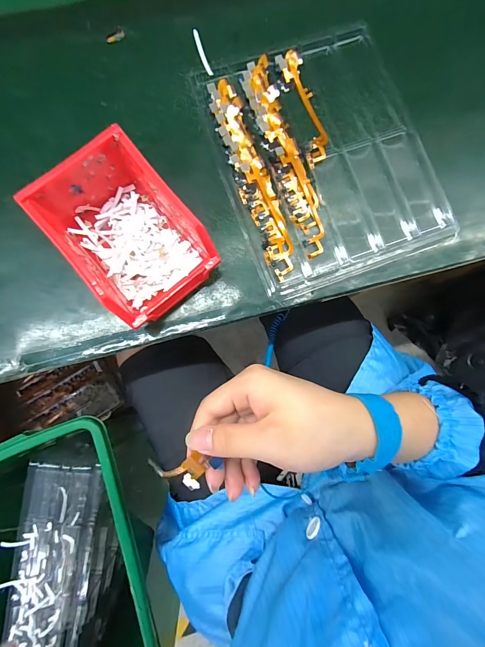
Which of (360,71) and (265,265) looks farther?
(360,71)

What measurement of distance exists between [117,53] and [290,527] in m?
0.542

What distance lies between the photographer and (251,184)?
34.9 centimetres

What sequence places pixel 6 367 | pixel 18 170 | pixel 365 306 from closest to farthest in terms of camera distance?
pixel 6 367 < pixel 18 170 < pixel 365 306

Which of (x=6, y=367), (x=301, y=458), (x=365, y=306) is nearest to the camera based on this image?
(x=301, y=458)

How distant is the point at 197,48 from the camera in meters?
0.369

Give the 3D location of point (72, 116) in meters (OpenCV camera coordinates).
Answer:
(-0.186, -0.227, 0.359)

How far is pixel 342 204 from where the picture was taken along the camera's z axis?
0.356 metres

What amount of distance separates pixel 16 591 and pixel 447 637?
0.553 m

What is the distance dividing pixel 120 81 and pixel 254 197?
0.204 m

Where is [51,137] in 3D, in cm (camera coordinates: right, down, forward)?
(-20.8, -20.3, 35.7)

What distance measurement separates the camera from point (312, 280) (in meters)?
0.343

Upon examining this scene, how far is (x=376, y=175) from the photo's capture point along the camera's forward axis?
36.1 centimetres

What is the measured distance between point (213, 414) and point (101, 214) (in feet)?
0.786

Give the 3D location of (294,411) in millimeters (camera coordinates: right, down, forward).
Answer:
(32, 54, 201)

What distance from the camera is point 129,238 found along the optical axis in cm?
33.2

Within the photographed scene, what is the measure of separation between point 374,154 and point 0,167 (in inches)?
15.96

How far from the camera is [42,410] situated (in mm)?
847

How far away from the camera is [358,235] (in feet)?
1.153

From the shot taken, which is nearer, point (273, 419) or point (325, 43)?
point (273, 419)

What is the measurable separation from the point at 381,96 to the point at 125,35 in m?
0.302

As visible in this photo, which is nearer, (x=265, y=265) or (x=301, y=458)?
(x=301, y=458)

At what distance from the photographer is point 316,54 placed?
0.378 meters
